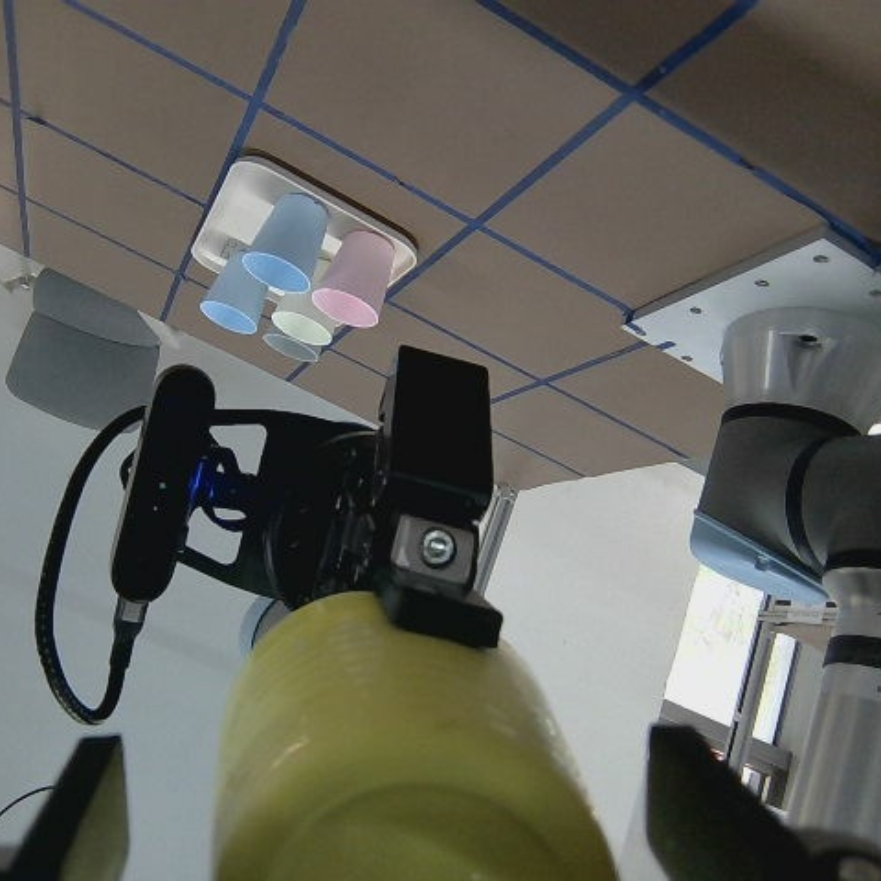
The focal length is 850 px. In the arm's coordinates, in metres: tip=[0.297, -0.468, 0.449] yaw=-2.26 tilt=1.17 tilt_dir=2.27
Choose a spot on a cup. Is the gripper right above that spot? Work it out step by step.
Cup: at (404, 753)
Going straight down, the gripper lands at: (381, 750)
Gap right in the image ≈ 0.004 m
Gap up in the image ≈ 0.000 m
Image right, in the arm's axes = (cos(yaw), sin(yaw)) = (cos(-2.26), sin(-2.26)) = (-0.636, -0.772)
Image up, in the arm's axes = (-sin(yaw), cos(yaw)) = (0.772, -0.636)
Move = gap right × image right + gap up × image up = 0.004 × (-0.636, -0.772) + 0.000 × (0.772, -0.636) = (-0.003, -0.003) m
Target = tip + move = (0.297, -0.468) + (-0.003, -0.003) = (0.294, -0.471) m
Length of the move = √((-0.003)² + (-0.003)²) = 0.004 m
Lined up (within 0.02 m)? 0.004 < 0.02, so yes
